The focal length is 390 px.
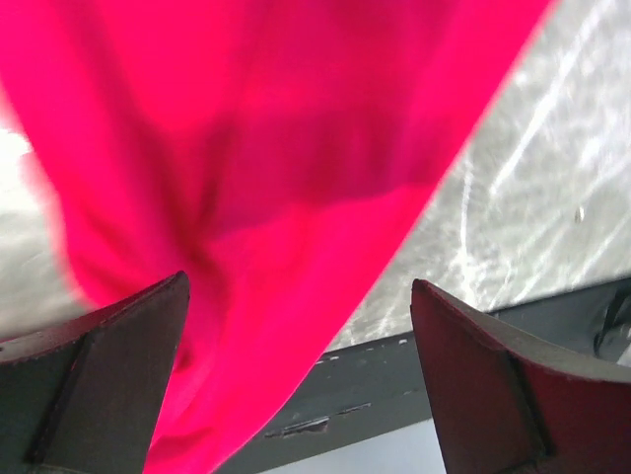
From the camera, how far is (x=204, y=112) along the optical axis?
0.160m

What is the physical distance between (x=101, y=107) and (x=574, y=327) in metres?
0.384

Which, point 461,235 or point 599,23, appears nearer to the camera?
point 599,23

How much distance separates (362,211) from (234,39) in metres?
0.099

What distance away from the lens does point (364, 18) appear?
156mm

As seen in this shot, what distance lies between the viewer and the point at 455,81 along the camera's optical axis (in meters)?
0.181

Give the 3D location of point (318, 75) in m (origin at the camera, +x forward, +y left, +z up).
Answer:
(0.164, -0.002, 0.070)

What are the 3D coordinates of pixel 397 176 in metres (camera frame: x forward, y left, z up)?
(0.199, -0.043, 0.033)

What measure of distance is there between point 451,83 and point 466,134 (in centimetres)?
3.1

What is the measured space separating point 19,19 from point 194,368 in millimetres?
172

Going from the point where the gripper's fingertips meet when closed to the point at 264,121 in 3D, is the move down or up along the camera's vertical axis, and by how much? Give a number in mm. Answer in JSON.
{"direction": "up", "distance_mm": 69}

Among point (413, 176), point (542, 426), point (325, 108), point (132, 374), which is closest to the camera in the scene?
point (542, 426)

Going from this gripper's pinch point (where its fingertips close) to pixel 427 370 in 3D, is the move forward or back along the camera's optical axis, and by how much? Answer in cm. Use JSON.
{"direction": "back", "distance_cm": 2.3}

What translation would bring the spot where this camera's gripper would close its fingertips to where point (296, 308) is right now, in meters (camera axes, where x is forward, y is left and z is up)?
(0.073, 0.004, -0.022)

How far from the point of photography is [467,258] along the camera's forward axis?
0.829 ft

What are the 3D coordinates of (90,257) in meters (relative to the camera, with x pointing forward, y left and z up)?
(0.180, 0.105, -0.008)

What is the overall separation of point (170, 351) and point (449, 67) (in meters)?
0.167

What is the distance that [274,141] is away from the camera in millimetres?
175

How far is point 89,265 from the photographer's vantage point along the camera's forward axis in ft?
0.594

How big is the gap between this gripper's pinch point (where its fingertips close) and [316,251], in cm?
5.8

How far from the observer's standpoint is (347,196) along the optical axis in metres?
0.194

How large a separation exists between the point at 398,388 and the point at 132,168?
256mm

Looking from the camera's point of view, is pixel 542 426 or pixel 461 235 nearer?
pixel 542 426

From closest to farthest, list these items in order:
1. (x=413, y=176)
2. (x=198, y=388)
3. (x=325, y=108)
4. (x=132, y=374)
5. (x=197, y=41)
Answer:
(x=132, y=374) < (x=197, y=41) < (x=325, y=108) < (x=413, y=176) < (x=198, y=388)

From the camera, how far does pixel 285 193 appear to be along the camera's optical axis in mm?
184

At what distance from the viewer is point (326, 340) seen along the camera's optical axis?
243 mm

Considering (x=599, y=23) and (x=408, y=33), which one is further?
(x=599, y=23)
